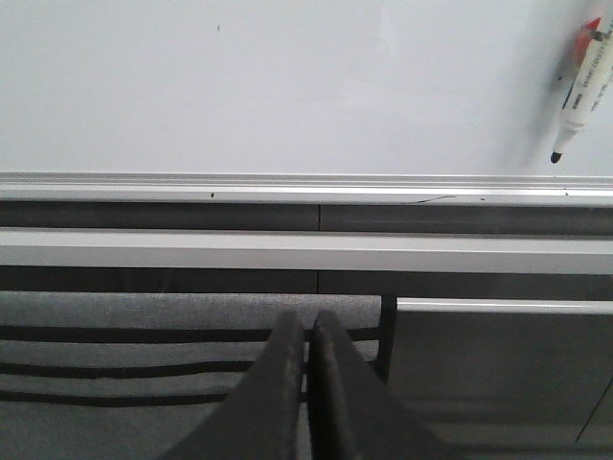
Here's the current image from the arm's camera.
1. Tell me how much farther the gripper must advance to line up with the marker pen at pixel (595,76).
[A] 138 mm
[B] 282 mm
[A] 138 mm
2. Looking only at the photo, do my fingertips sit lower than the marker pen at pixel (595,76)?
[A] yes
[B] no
[A] yes
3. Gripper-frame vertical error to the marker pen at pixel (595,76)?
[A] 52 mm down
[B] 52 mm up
[B] 52 mm up
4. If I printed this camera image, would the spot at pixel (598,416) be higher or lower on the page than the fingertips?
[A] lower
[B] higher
[A] lower
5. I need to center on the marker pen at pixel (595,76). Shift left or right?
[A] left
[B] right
[B] right
